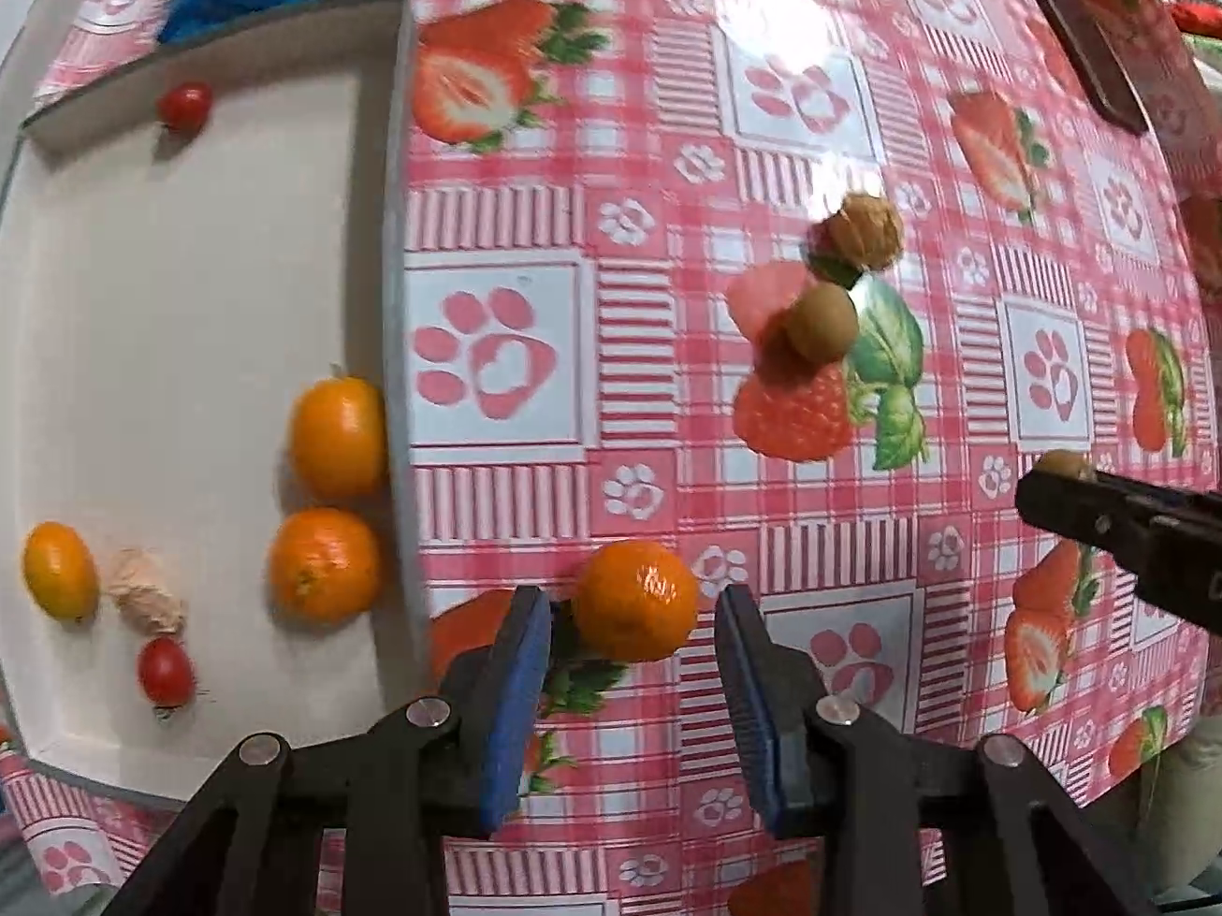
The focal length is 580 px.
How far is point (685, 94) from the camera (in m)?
0.200
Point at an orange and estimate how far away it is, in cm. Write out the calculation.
Position in the image: (634, 599)
Edge pixels: (569, 612), (699, 592)
Size in the image = sqrt((699 - 569)^2 + (612 - 592)^2) = 132 px
Actual size ≈ 3.8 cm
Depth = focal length * actual size / size in the image = 580 * 3.8 / 132 = 16.7 cm
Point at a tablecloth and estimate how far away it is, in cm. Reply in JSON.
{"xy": [831, 101], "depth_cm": 21.1}
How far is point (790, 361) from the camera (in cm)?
20.2
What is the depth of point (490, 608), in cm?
18.3
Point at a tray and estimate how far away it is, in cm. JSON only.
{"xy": [398, 195], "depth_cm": 15.8}
